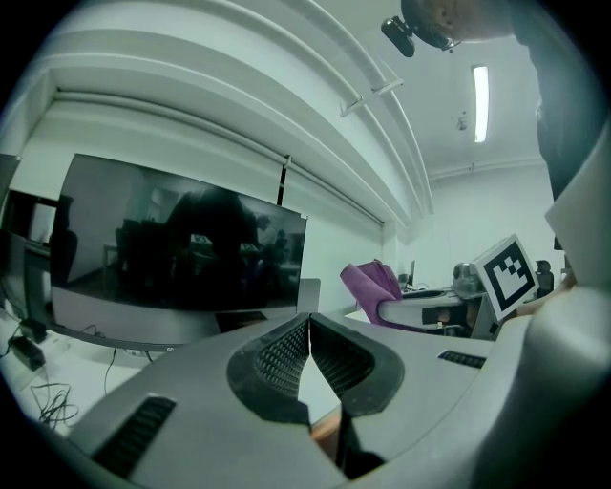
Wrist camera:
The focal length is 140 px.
### Give the depth of the point at (424, 190) relative to the camera. In metres, please. Tell me briefly.
I'd estimate 1.36 m.

### I'd like to know which is nearer the camera: the point at (281, 170) or the point at (431, 261). Tell me briefly.
The point at (281, 170).

### What's the range from the camera to the point at (370, 239), in metres? Tell me briefly.
That's 1.76 m.

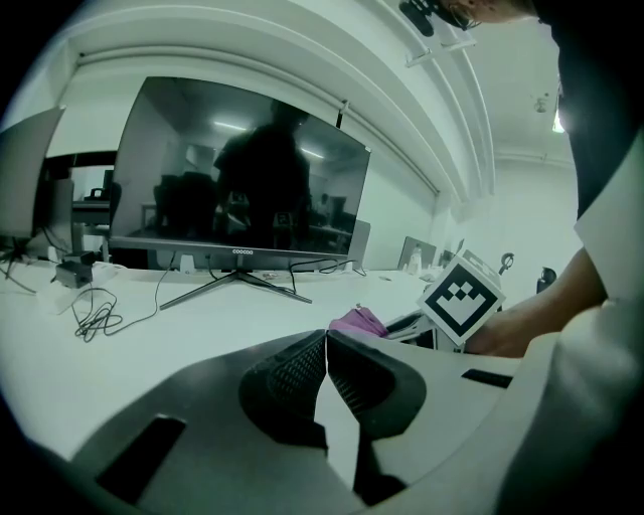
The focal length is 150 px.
### Give the depth of the point at (368, 188) relative to the camera. In metres, please. Tell me briefly.
I'd estimate 1.03 m.

### I'd like to know which is nearer the camera: the point at (255, 279) or the point at (300, 386). Tell me briefly.
The point at (300, 386).

### What's the range from the camera to the point at (289, 368), in metres? Tell me briefly.
That's 0.06 m.

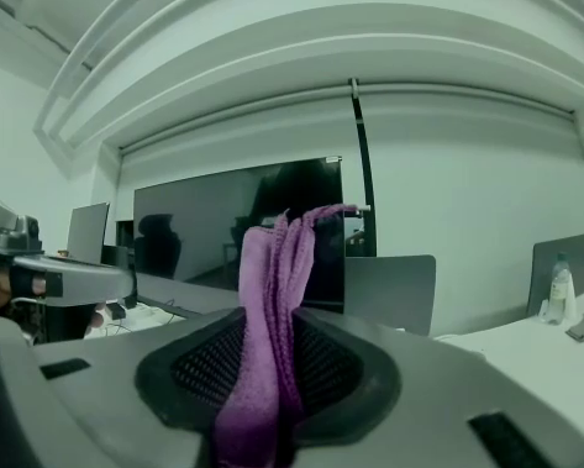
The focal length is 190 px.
### Give the depth of the point at (427, 261) relative to the camera. In metres, please. Tell me briefly.
I'd estimate 0.43 m.

### I'd like to know which is nearer the camera: the point at (198, 257) or the point at (354, 225). Tell me briefly.
The point at (198, 257).

### What's the range from the camera to the point at (300, 325), in metres? Tell me briefly.
That's 0.10 m.

